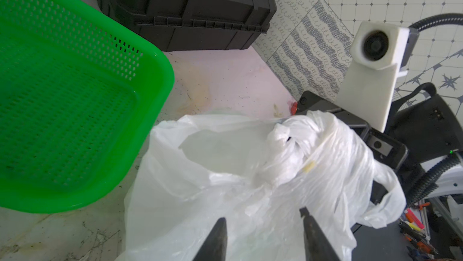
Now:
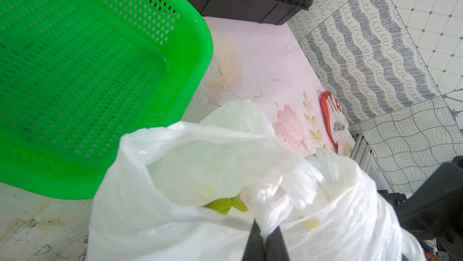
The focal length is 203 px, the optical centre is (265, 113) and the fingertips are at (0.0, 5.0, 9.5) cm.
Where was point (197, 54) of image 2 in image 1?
[160, 83]
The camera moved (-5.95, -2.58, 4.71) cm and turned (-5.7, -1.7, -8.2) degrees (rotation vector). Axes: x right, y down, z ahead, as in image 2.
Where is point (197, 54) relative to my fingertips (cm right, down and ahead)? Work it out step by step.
Match in image 1: (160, 83)
Lens distortion: small
Corrected for the turn = (160, 83) rotated by (5.7, 1.7, 8.2) degrees = (172, 48)
Parallax in x = 172 - 197 = -25 px
Pixels from centre = 172 - 265 = -93 px
Depth = (focal length * move right - pixels from centre * move ahead) / parallax = (203 * (-5.95) - (-93) * 4.71) / (-25) = (-1207.85 - (-438.03)) / (-25) = -769.82 / (-25) = 30.8 cm
Right of the camera: about -10.3 cm
Down from the camera: about -8.4 cm
From the fingertips = (right, down, depth) - fingertips = (-10.3, -8.4, 30.8) - (0.0, 5.0, 9.5) = (-10.3, -13.4, 21.3) cm
Is that point where the fingertips would close? no
